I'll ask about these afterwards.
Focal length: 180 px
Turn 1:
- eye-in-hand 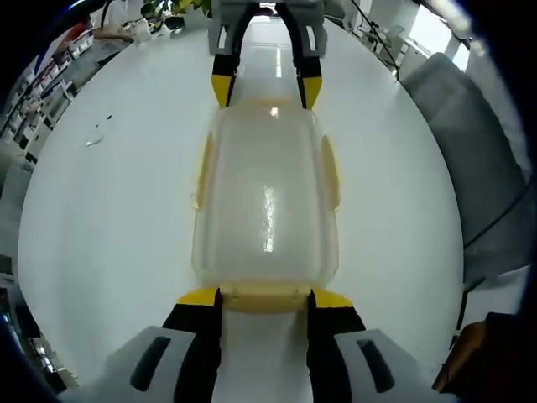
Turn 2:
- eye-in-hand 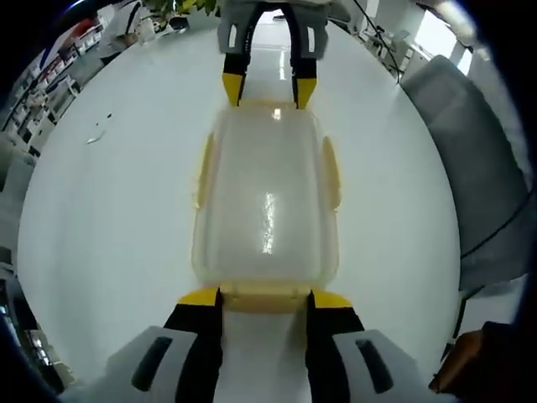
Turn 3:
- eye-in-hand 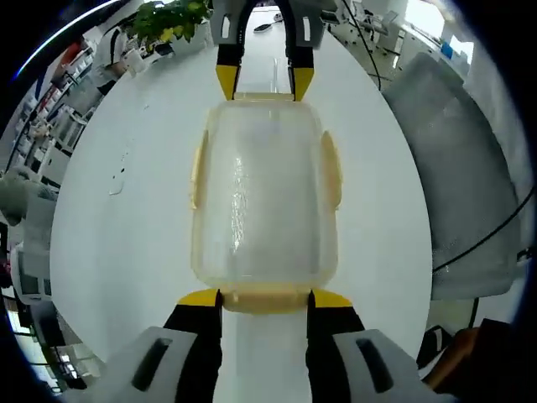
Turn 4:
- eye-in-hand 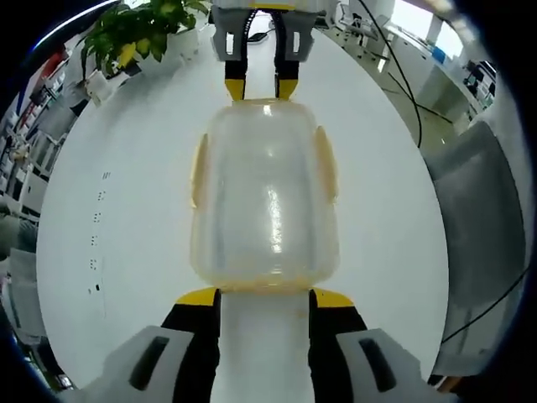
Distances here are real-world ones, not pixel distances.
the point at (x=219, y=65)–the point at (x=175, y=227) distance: 406 millimeters
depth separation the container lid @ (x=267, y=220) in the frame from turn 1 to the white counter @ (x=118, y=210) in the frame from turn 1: 22 millimeters
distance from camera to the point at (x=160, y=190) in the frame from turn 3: 274 millimeters
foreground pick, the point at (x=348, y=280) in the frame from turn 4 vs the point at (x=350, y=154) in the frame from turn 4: the point at (x=348, y=280) in the frame from turn 4
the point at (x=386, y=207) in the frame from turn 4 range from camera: 194 millimeters
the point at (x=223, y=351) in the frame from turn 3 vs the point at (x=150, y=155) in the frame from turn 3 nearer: the point at (x=223, y=351) in the frame from turn 3
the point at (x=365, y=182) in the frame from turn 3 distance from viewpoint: 235 millimeters
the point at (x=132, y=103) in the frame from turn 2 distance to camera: 220 millimeters
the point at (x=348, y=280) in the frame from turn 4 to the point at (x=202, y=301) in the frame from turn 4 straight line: 156 millimeters
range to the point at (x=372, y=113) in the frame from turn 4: 250 millimeters
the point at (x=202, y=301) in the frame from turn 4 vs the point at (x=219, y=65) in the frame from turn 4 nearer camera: the point at (x=202, y=301) in the frame from turn 4
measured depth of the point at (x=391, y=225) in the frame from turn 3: 212 millimeters
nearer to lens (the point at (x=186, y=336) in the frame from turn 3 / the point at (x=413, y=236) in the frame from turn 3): the point at (x=186, y=336) in the frame from turn 3
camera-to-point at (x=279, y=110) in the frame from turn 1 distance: 165 millimeters
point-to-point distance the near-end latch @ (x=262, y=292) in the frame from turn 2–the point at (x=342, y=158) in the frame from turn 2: 153 millimeters
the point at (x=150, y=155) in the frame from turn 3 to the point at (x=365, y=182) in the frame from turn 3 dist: 403 millimeters
